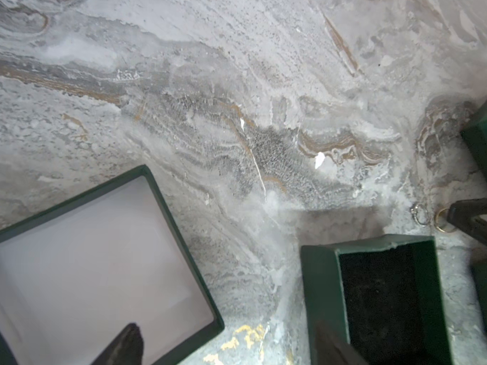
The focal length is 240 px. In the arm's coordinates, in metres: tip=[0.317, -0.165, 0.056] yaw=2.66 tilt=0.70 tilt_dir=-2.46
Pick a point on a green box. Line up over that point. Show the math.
Green box: at (370, 281)
Where the gripper would land: (209, 312)
Offset right in the image ≈ 0.101 m
Offset up in the image ≈ 0.009 m
Image right, in the arm's axes = (cos(yaw), sin(yaw)) = (cos(2.66), sin(2.66)) = (-0.886, 0.463)
Image up, in the arm's axes = (-sin(yaw), cos(yaw)) = (-0.463, -0.886)
Move = offset right × image right + offset up × image up = 0.101 × (-0.886, 0.463) + 0.009 × (-0.463, -0.886) = (-0.094, 0.039) m
Goal = tip + move = (0.317, -0.165) + (-0.094, 0.039) = (0.223, -0.126) m
Length of the move = √((-0.094)² + 0.039²) = 0.102 m
Lined up before the move (within 0.02 m)? 0.102 ≥ 0.02, so no
